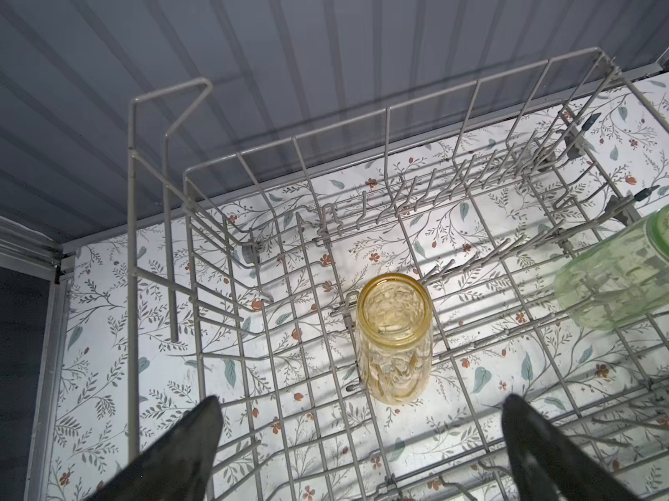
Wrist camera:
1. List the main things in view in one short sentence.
A grey wire rack, an amber-yellow cup, a pale green cup, a floral-patterned surface, a grey ridged wall and dark gripper fingers are in view.
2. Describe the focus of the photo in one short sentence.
The rack and the floral surface are fairly sharp, while the dark gripper fingers at the bottom edge are blurry.
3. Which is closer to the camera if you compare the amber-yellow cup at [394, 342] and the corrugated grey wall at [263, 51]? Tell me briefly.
The amber-yellow cup, I think.
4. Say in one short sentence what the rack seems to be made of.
The rack seems to be made of metal wire with a grey finish.
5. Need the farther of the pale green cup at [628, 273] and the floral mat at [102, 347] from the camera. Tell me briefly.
The floral mat.
